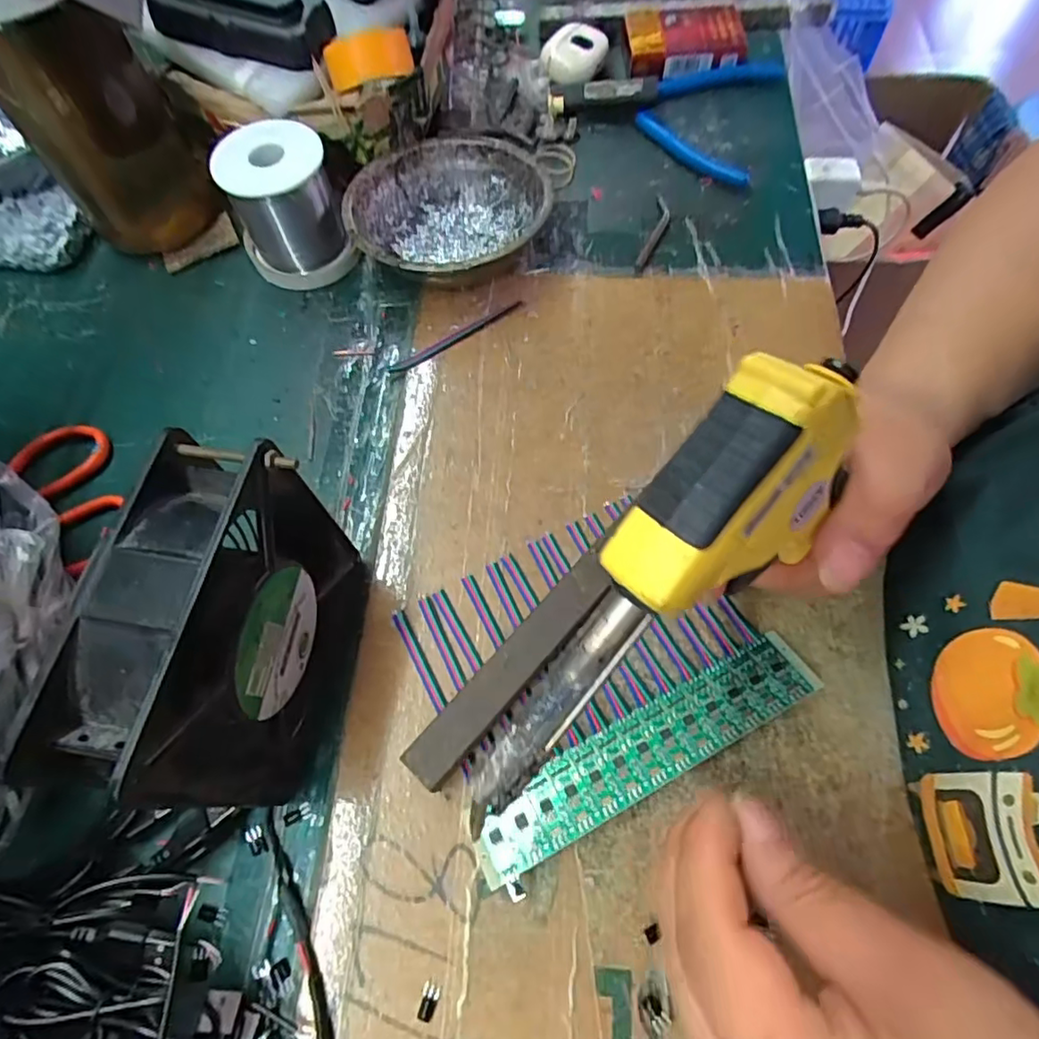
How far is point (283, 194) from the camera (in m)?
0.349
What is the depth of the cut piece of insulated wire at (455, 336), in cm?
36.9
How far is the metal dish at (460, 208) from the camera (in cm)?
38.5
